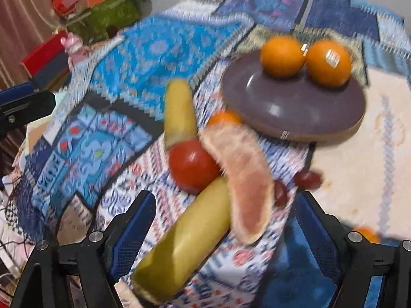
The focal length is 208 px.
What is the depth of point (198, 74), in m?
0.29
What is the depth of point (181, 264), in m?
0.12
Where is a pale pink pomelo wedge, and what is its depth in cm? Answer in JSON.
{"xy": [247, 178], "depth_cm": 16.0}
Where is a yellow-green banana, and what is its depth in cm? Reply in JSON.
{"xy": [187, 241], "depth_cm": 13.6}
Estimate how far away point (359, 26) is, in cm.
37.0
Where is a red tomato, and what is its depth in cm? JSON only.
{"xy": [193, 166], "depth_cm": 17.2}
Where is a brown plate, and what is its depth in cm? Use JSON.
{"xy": [297, 117], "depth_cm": 22.9}
